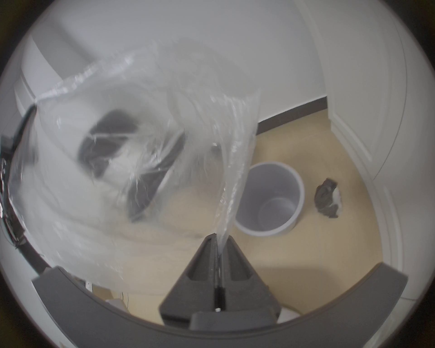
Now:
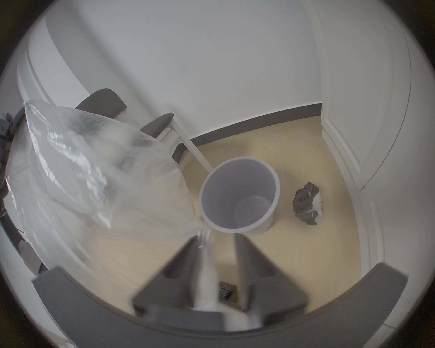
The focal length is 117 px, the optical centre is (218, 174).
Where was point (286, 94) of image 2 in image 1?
[291, 94]
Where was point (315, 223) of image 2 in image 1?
[336, 216]
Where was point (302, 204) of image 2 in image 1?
[324, 199]
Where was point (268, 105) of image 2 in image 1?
[275, 107]
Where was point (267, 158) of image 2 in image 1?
[283, 158]
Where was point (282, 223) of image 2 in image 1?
[306, 219]
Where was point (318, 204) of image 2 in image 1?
[337, 197]
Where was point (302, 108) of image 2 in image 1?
[308, 104]
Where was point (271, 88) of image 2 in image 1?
[276, 90]
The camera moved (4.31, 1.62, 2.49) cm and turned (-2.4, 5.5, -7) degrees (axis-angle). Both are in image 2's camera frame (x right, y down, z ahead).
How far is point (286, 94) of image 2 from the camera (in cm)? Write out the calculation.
Same point in image 1: (291, 94)
Lens distortion: too large to triangulate
Depth by eye ≈ 54.6 cm
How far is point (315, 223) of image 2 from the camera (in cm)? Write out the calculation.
Same point in image 1: (336, 216)
Lens distortion: too large to triangulate
Depth by eye ≈ 29.0 cm
